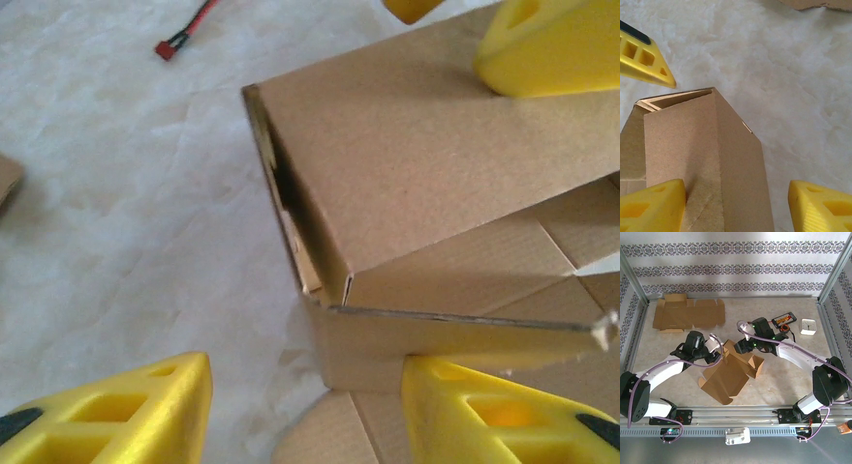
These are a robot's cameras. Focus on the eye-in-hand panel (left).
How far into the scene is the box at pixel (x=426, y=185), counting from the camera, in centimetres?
Roughly 7.6 cm.
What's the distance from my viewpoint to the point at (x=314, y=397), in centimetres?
Estimated at 19.4 cm.
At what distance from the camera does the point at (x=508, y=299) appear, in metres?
Maybe 0.206 m.
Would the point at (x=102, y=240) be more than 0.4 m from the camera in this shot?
Nope.
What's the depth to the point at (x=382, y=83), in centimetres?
8.4 cm or so.
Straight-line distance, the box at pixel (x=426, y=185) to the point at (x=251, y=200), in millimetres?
Approximately 184 mm.
